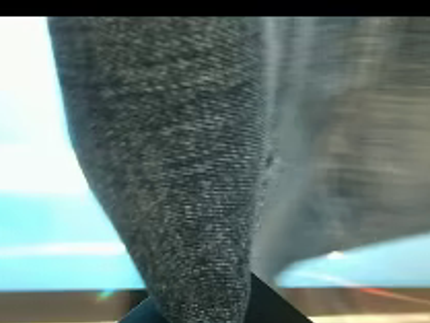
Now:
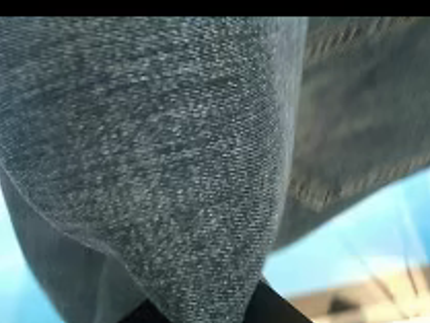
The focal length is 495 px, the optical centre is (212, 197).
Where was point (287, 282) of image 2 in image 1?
out of view
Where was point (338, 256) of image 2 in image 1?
out of view
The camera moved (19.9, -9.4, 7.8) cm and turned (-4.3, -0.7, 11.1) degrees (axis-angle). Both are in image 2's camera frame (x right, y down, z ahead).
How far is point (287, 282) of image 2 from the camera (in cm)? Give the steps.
In image 1: out of view, so can't triangulate
Estimated depth: about 40.2 cm
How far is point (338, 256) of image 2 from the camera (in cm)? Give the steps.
In image 1: out of view, so can't triangulate
Estimated depth: about 40.3 cm
